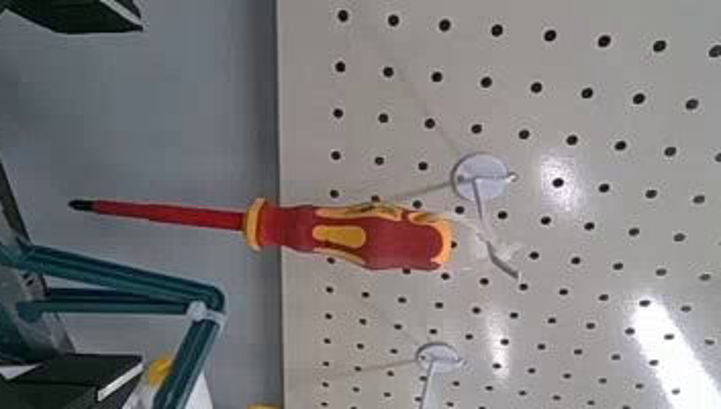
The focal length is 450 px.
Estimate how far from the lens the spot at (158,289) is. Measure in mm. Format: JSON

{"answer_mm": 220}

Checking: how far is the spot at (654,230) from the spot at (372,93) (mm)? Format: JSON

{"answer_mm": 206}

Which is the more faraway one, the spot at (403,225) or the spot at (372,93)? Format: JSON

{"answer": "spot at (372,93)"}

I want the one farther from the camera, the spot at (315,369) or the spot at (654,230). Format: JSON

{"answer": "spot at (315,369)"}

Next: the spot at (156,66) or the spot at (284,25), which is closer to the camera? Format: JSON

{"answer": "spot at (284,25)"}

